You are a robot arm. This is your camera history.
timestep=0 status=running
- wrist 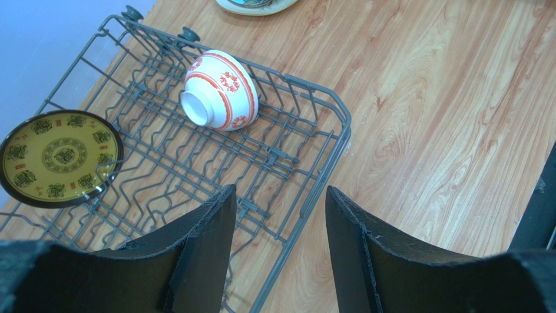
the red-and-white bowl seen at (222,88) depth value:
34cm.
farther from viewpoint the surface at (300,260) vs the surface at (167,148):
The surface at (167,148).
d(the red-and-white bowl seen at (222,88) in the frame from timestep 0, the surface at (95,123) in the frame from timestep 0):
22cm.
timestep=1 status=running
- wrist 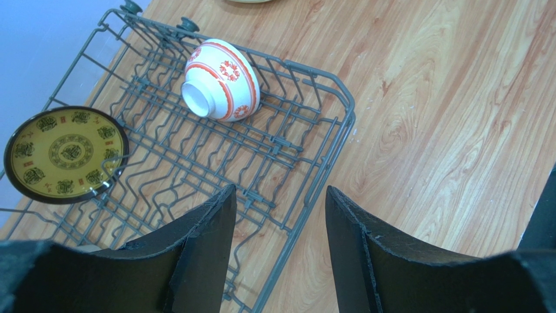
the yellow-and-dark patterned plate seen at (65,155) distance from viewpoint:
41cm.
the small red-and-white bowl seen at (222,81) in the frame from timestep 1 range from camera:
34cm.
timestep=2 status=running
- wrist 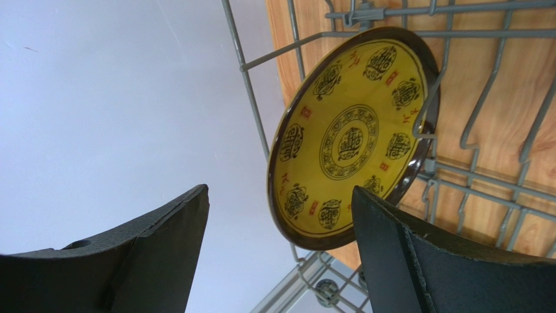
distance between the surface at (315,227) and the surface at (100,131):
18cm.
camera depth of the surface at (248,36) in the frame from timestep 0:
49cm.
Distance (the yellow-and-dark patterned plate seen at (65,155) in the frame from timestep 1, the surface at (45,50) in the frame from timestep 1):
19cm.
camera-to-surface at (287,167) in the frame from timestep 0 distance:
40cm.
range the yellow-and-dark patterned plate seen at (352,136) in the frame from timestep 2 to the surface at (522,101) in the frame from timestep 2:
10cm.
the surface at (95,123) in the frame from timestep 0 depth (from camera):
42cm.
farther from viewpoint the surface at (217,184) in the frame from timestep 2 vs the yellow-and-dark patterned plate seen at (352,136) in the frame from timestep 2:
The surface at (217,184) in the frame from timestep 2.
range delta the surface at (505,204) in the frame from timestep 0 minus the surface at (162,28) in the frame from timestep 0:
-22cm.
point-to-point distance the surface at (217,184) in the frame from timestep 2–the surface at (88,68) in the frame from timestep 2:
17cm.
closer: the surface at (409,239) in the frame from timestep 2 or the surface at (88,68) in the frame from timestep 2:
The surface at (409,239) in the frame from timestep 2.
